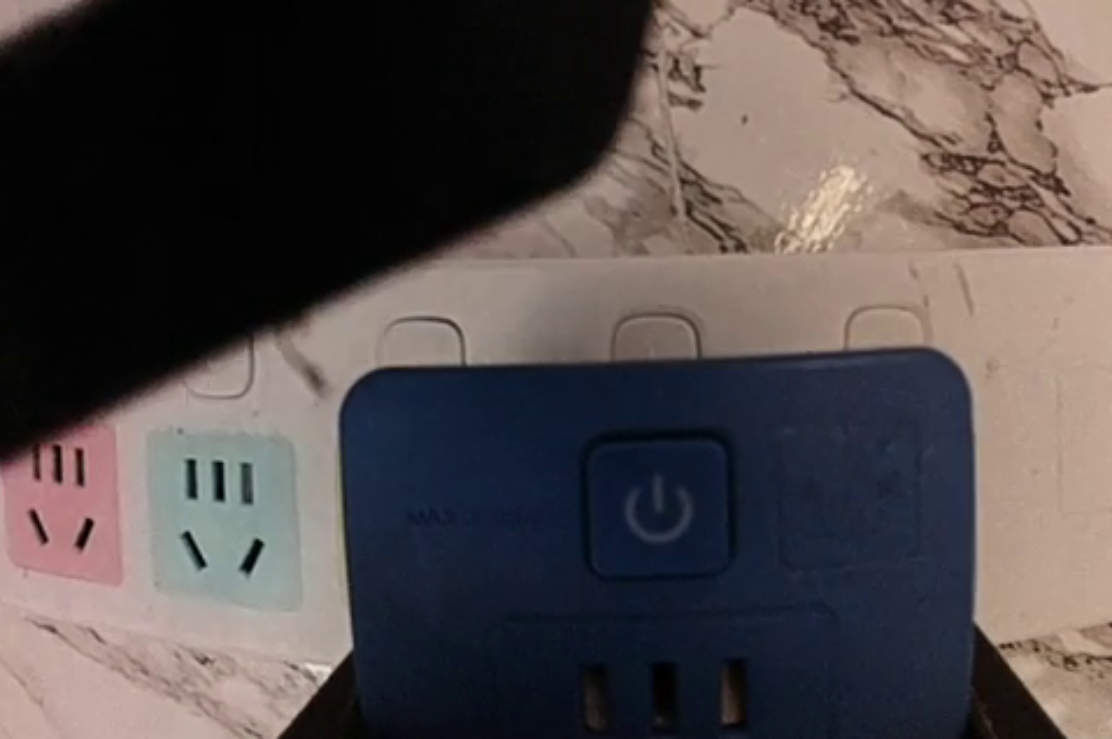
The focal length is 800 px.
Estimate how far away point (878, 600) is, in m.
0.065
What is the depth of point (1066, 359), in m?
0.135
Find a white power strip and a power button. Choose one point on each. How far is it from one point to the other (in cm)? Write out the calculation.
White power strip: at (1043, 326), depth ≈ 13.6 cm
Power button: at (657, 491), depth ≈ 6.6 cm
Difference across the image ≈ 7.4 cm
Depth difference = 13.6 - 6.6 = 7.0 cm
Total distance = √(difference across the image² + depth difference²) = √(7.4² + 7.0²) = 10.2 cm
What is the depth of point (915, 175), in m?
0.177
